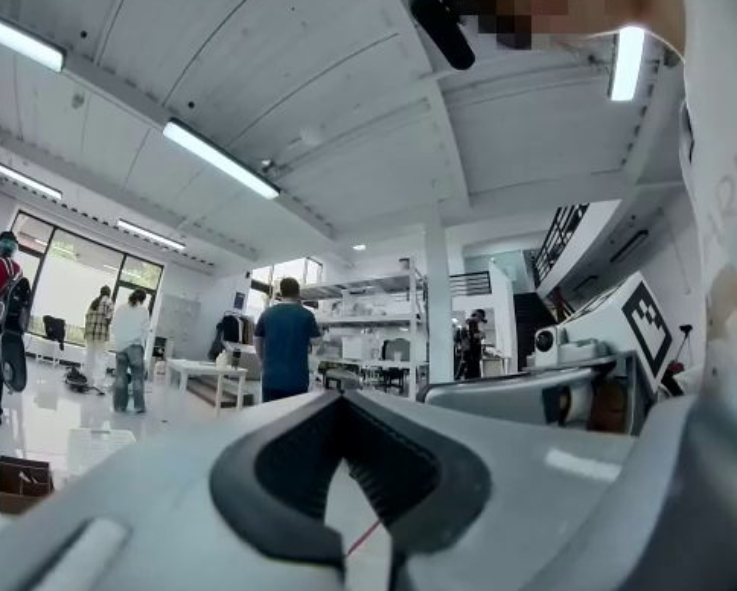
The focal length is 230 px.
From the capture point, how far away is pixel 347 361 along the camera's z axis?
2204 millimetres

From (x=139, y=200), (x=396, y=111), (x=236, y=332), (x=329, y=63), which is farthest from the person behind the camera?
(x=236, y=332)

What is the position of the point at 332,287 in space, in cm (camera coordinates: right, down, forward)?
(-43.0, -9.9, 275.9)

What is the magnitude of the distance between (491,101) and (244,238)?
3.99 meters

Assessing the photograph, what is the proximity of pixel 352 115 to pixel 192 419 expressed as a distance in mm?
3780

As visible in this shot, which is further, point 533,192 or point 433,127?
point 533,192

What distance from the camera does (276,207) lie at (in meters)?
2.82

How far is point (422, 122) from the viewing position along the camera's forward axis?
5.358 feet

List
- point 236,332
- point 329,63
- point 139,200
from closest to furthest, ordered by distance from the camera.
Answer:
point 329,63
point 139,200
point 236,332

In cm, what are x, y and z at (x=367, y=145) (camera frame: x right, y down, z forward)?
(2.2, -138.3, 188.6)

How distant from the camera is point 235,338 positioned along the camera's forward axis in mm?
5081

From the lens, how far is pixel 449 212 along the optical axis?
2.63m

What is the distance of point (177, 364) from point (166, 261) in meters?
3.59

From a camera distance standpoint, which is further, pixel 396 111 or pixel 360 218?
pixel 360 218

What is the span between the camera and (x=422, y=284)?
8.340ft

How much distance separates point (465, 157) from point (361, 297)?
1.77 metres

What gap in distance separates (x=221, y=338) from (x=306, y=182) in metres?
4.47

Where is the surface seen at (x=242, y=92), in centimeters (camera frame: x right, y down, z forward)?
(-93.2, -157.6, 123.1)

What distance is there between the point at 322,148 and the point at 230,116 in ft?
2.90

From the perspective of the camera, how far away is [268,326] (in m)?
1.71

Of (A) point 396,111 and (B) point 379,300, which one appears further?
(B) point 379,300

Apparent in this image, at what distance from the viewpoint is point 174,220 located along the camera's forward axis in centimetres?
276.9

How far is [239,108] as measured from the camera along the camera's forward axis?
1.37 metres
